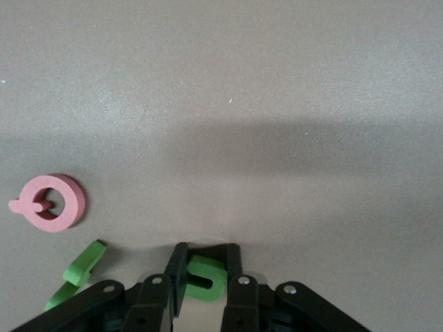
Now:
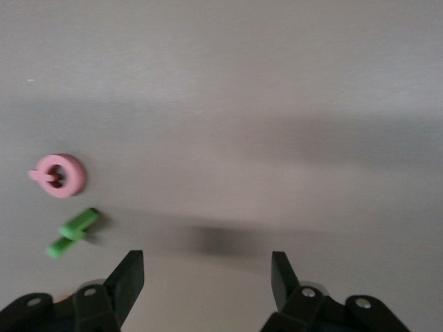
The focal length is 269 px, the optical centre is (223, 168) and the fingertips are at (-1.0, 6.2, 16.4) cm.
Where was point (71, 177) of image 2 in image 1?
[68, 202]
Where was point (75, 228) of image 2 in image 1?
[81, 269]
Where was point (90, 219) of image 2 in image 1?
[97, 255]
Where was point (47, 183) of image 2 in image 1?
[36, 215]
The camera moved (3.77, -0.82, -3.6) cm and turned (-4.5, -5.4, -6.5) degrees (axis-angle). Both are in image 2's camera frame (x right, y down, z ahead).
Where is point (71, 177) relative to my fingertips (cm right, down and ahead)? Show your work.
In image 1: (68, 202)
Lens distortion: small
Corrected for the turn = (68, 202) rotated by (4.5, 5.4, 6.5) degrees = (99, 164)
Disparity in x = 99 − 71 = 28 px
Pixels from centre = 99 − 223 = -124 px
Depth = (focal length × move right − pixels from centre × move ahead) / disparity = (269 × 3.77 − (-124) × (-3.6)) / 28 = (1014.13 − 446.4) / 28 = 567.73 / 28 = 20.3 cm
Right of the camera ≈ -11.6 cm
Down from the camera ≈ 0.6 cm
Offset = (right, down, depth) − fingertips = (-11.6, 0.6, 20.3) − (-1.0, 6.2, 16.4) = (-10.6, -5.6, 3.9) cm
Between the fingers? no
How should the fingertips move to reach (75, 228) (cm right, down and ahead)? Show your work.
In image 1: (81, 269)
Lens distortion: small
Corrected for the turn = (81, 269) rotated by (4.5, 5.4, 6.5) degrees = (106, 228)
Disparity in x = 106 − 75 = 31 px
Pixels from centre = 106 − 223 = -117 px
Depth = (focal length × move right − pixels from centre × move ahead) / disparity = (269 × 3.77 − (-117) × (-3.6)) / 31 = (1014.13 − 421.2) / 31 = 592.93 / 31 = 19.1 cm
Right of the camera ≈ -10.7 cm
Down from the camera ≈ 4.3 cm
Offset = (right, down, depth) − fingertips = (-10.7, 4.3, 19.1) − (-1.0, 6.2, 16.4) = (-9.7, -1.9, 2.7) cm
Between the fingers? no
